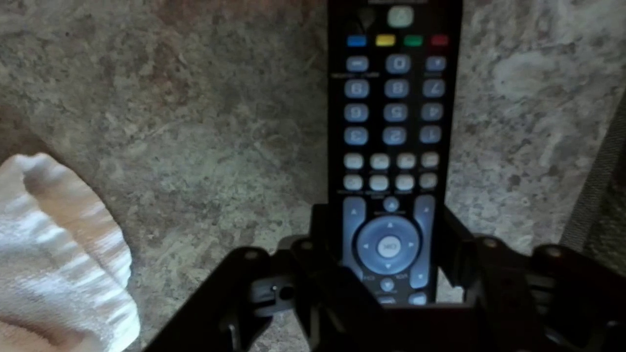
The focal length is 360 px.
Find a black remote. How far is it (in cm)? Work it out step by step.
Position in the image: (392, 37)
Endpoints: (328, 153), (448, 153)
Size in the image = 448 − 328 = 120 px
Physical size ≈ 4.6 cm
Distance from the camera = focal length × physical size / size in the image = 360 × 4.6 / 120 = 13.8 cm
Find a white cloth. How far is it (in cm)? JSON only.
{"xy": [68, 307], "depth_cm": 17.8}
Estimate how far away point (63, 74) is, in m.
0.163
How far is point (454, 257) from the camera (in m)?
0.138
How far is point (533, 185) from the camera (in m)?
0.174
